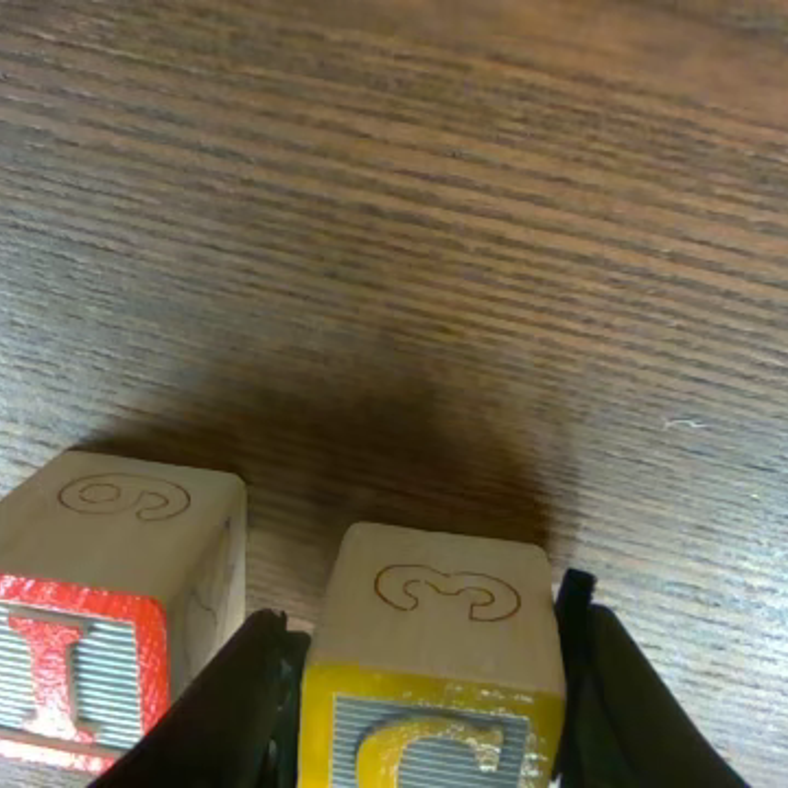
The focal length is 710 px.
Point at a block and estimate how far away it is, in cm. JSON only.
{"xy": [434, 666], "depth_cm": 7.6}
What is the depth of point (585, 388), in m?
0.10
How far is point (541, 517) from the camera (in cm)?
10.3
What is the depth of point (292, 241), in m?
0.09
